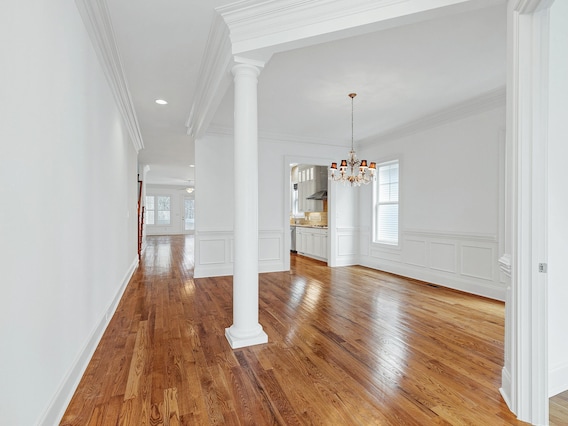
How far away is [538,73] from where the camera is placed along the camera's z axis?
1.53 metres

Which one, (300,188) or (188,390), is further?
(300,188)

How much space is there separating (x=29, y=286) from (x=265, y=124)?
4.40m

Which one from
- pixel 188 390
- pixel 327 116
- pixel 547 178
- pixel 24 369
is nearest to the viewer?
pixel 24 369

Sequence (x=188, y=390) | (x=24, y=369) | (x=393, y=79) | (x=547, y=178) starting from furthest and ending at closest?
(x=393, y=79), (x=188, y=390), (x=547, y=178), (x=24, y=369)

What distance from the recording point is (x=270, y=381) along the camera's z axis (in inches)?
76.5

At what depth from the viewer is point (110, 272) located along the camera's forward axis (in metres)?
3.23

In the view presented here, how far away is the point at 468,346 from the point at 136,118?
17.3 feet

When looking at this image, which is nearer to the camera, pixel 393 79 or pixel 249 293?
pixel 249 293

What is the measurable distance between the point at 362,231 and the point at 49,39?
19.2 feet

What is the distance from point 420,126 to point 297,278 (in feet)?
10.8

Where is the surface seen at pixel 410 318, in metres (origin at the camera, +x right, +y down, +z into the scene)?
(1.35, 1.12, 3.12)

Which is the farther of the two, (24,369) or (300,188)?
(300,188)

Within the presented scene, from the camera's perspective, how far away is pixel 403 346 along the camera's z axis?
8.03ft

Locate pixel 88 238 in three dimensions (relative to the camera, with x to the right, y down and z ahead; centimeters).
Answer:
(-151, 20, 230)

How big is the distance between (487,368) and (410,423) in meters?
0.95

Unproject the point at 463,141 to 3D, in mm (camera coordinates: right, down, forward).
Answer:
(2627, -1045, 4268)

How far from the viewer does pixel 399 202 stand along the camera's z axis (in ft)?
17.9

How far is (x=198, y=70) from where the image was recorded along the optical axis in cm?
322

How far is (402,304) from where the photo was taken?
3608mm

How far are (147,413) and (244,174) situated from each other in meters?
1.73

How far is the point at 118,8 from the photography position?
2266 millimetres

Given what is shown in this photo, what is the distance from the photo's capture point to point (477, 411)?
1.63 meters
